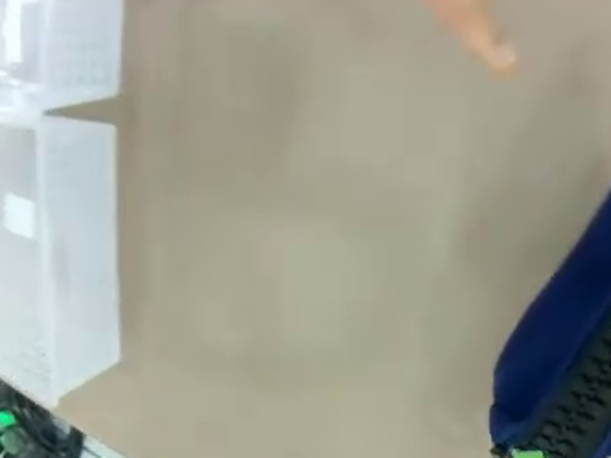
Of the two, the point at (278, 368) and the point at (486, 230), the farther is the point at (278, 368).
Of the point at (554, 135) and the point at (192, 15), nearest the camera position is the point at (554, 135).
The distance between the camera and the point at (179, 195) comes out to 45 centimeters.
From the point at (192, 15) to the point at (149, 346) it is 25 centimeters.
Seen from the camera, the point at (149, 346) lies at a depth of 50 centimeters.
